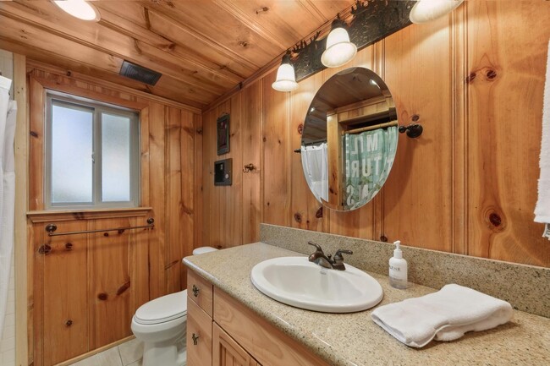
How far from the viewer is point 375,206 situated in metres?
0.95

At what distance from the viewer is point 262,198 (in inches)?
60.0

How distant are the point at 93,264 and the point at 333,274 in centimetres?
179

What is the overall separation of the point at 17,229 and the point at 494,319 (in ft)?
7.51

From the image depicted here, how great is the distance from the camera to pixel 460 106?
2.42ft

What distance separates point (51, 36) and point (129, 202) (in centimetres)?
122

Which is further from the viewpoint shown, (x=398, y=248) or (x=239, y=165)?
(x=239, y=165)

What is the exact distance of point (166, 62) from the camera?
1.48 m

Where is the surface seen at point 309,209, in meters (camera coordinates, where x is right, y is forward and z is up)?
(0.19, 1.22, -0.15)

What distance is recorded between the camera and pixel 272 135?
1.47 m

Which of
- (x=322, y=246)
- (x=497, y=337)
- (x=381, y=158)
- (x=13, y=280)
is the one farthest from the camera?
(x=13, y=280)

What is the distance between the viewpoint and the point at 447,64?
77 cm

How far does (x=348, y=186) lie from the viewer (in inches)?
41.1

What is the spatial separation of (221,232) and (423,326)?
5.52 ft

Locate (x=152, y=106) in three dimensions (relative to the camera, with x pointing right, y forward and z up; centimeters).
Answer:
(-111, 196, 70)

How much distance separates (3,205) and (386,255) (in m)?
1.99

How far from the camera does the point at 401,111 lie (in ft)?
2.90

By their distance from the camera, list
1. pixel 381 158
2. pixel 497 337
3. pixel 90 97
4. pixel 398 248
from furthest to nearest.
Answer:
pixel 90 97 > pixel 381 158 > pixel 398 248 > pixel 497 337

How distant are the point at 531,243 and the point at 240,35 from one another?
1497 mm

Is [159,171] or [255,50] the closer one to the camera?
[255,50]

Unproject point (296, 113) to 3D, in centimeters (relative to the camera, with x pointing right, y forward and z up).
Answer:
(13, 131, 42)

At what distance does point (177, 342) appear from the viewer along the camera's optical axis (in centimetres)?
151

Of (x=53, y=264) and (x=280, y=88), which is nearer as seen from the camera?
(x=280, y=88)
